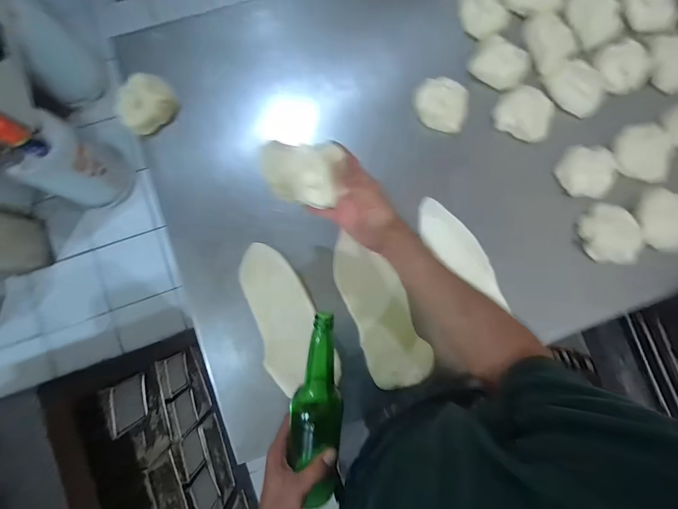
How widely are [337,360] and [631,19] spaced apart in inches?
38.10

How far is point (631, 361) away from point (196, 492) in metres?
1.383

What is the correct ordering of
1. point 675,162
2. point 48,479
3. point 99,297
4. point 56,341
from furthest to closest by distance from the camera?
point 99,297
point 56,341
point 675,162
point 48,479

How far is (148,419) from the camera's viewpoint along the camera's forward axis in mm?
871

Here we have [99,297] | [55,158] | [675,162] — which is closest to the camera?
[675,162]

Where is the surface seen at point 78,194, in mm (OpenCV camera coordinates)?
(-1061, -244, 1197)

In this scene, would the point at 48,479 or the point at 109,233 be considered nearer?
the point at 48,479

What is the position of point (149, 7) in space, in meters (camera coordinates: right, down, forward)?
(-0.919, -1.195, 1.424)

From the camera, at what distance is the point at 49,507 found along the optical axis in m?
0.534

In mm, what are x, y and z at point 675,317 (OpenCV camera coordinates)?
(796, 149, 694)

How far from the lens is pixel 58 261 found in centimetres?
125.7

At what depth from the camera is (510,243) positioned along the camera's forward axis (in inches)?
26.65

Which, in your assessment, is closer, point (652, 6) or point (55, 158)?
point (652, 6)

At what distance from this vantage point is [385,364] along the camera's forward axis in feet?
1.844

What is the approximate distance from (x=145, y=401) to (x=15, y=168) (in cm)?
86.9

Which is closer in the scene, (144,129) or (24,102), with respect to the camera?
(144,129)

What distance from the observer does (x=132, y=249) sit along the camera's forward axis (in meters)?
1.377

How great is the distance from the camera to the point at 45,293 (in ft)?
4.040

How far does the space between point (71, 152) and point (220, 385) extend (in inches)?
43.56

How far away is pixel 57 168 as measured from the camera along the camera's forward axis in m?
1.071

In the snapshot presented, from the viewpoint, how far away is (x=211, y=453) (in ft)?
3.499

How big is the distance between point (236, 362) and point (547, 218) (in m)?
0.717

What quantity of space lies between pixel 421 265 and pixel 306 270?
25.4 centimetres
